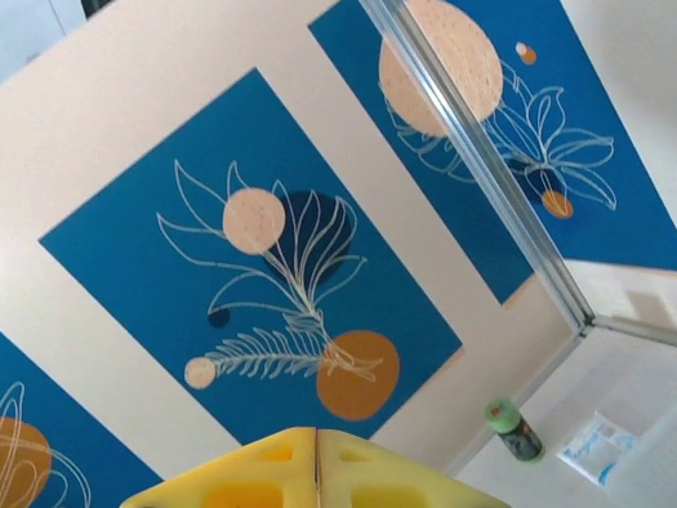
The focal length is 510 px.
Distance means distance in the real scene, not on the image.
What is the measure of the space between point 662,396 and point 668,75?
1.547ft

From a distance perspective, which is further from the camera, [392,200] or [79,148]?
[392,200]

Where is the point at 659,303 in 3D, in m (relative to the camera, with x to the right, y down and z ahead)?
(0.533, 0.083, 0.864)

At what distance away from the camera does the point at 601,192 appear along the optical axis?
79.1cm

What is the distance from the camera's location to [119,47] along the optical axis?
713 mm

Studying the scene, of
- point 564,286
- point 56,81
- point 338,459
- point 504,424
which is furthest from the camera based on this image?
point 564,286

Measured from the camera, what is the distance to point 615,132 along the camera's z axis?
0.695 metres

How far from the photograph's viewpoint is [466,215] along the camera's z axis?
94.2 centimetres

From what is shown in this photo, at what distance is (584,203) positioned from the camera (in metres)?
0.834

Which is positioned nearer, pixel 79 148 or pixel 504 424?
pixel 79 148

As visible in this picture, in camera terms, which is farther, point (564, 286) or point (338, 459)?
point (564, 286)

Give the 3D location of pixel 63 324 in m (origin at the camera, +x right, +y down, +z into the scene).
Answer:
(-0.400, 0.102, 0.711)

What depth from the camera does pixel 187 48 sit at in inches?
29.43

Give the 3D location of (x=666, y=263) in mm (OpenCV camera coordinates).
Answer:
(497, 15, 792)

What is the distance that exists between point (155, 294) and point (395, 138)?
0.472 m

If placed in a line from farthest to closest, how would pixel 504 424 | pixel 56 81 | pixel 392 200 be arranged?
1. pixel 392 200
2. pixel 504 424
3. pixel 56 81

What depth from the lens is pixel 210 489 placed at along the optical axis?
0.222 ft

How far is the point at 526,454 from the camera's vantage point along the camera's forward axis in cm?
81.0

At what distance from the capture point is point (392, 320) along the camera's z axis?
0.904m

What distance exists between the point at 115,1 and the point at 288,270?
46.5 centimetres

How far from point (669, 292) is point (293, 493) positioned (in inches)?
36.52

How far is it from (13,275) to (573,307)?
985mm

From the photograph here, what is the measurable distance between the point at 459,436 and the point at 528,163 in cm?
52.0
